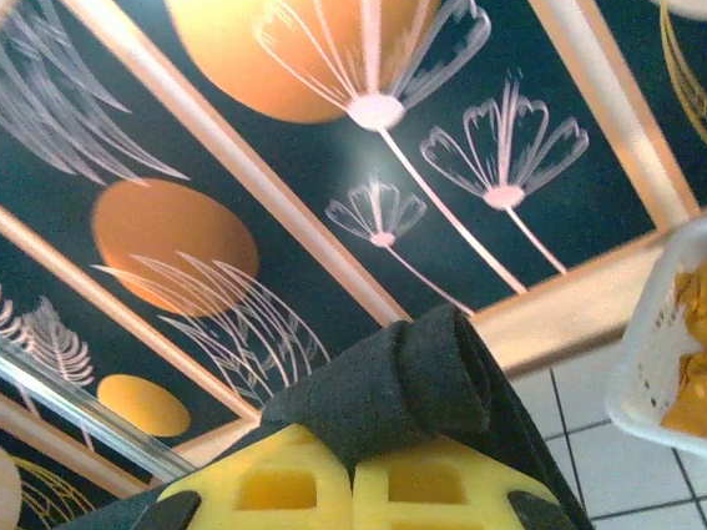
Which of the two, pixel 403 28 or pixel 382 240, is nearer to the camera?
pixel 403 28

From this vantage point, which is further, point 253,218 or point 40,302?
point 40,302

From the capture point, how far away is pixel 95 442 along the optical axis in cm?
90.0

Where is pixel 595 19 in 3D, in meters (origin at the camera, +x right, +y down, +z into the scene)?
(0.213, -0.216, 0.431)

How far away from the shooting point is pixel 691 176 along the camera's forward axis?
19.93 inches

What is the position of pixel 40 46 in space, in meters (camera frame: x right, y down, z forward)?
(-0.333, -0.233, 0.507)

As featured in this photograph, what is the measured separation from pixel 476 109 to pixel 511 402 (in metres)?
0.447

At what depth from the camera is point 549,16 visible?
434 millimetres

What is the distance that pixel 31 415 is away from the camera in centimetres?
83.6

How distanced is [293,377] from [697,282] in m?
0.550

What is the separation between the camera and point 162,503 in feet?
0.200

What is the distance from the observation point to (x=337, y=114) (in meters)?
0.513

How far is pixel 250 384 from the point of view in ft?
2.663

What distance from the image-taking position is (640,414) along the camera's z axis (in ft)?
1.470

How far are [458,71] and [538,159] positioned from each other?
0.126 meters

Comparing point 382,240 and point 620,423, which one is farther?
point 382,240

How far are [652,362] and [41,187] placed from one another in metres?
0.735
